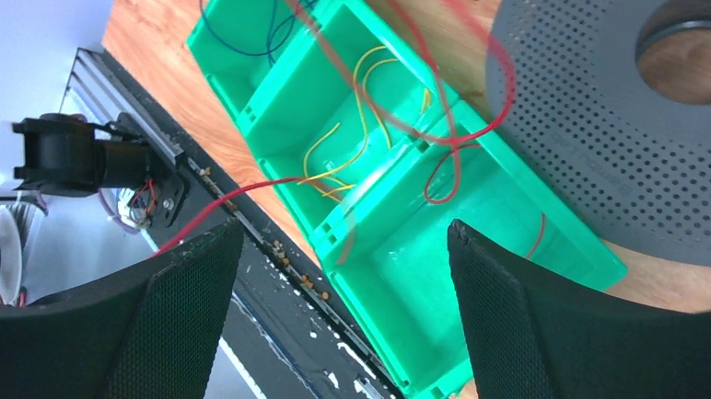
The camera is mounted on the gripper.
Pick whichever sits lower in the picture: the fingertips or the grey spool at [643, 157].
the fingertips

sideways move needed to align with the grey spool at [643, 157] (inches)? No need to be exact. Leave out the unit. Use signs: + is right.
6

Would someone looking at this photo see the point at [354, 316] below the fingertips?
yes

